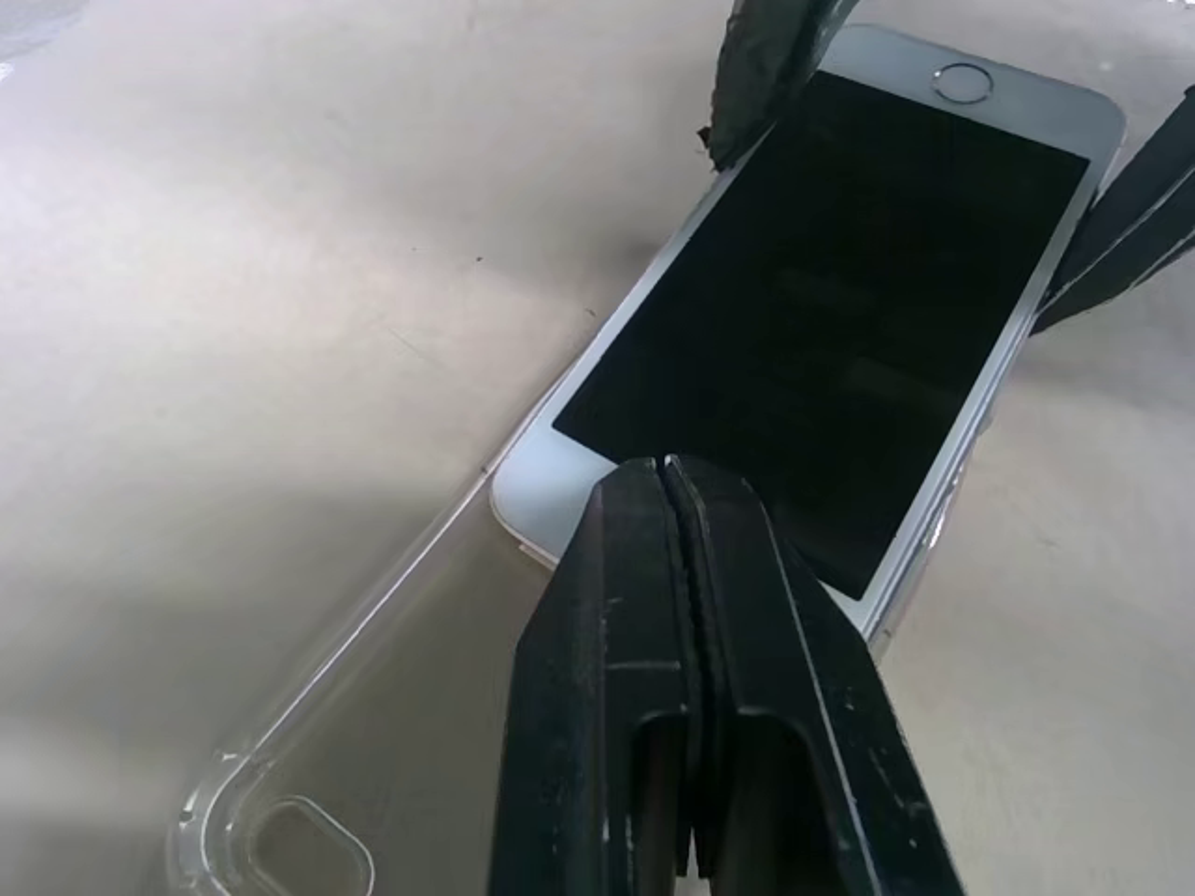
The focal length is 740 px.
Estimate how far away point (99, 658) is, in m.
0.095
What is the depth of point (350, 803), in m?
0.088
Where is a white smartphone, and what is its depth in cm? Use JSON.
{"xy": [818, 340], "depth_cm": 11.3}
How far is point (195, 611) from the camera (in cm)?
9.9
